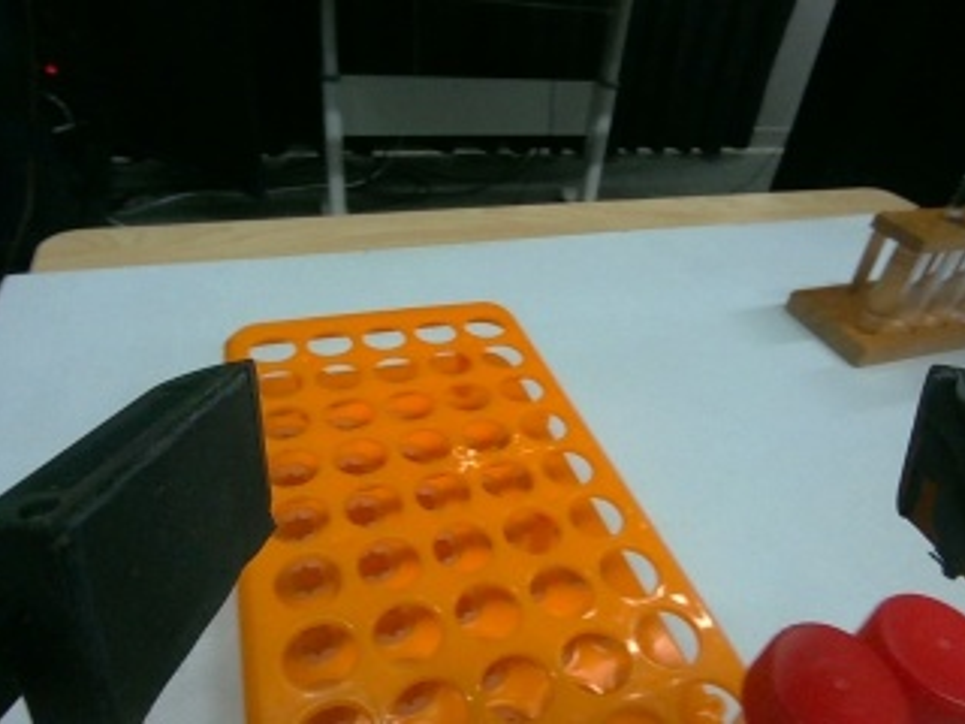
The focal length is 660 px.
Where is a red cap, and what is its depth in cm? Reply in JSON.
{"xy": [821, 683], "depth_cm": 9.3}
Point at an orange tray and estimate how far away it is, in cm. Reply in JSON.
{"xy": [465, 592], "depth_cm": 18.5}
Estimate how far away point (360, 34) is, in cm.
176.3
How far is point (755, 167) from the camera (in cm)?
263.7
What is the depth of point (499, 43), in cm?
192.6
